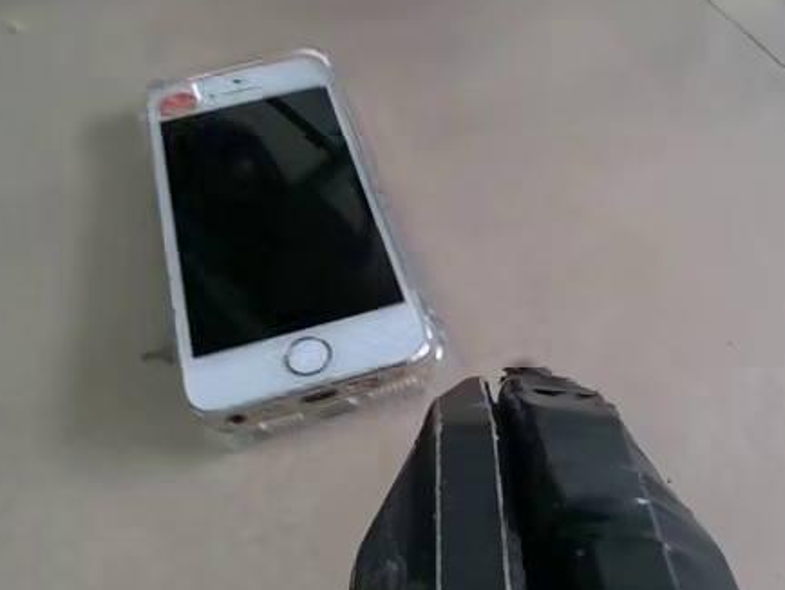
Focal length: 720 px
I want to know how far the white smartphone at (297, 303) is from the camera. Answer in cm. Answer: Approximately 17.2 centimeters.
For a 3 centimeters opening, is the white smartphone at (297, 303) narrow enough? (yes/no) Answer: No.
